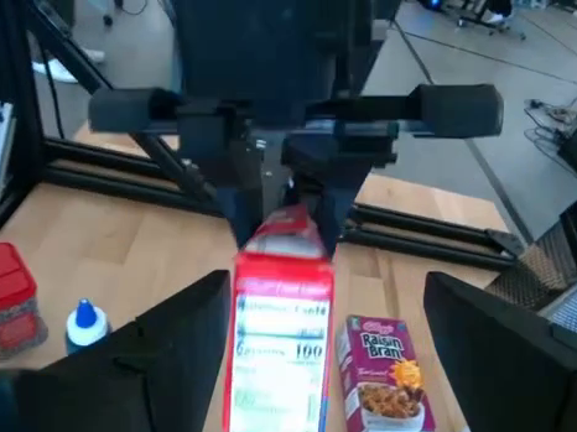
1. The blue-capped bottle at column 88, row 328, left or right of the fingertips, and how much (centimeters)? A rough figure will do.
Left: 17 cm
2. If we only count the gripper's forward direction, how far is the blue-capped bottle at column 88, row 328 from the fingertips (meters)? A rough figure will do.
About 0.16 m
